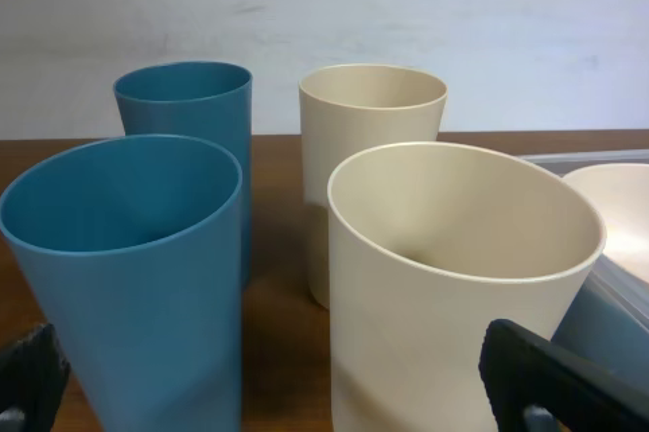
forward reach from fingertips to the blue cup @ (119, 214):
111 mm
left or right from the jaws to the blue cup @ (119, 214):
left
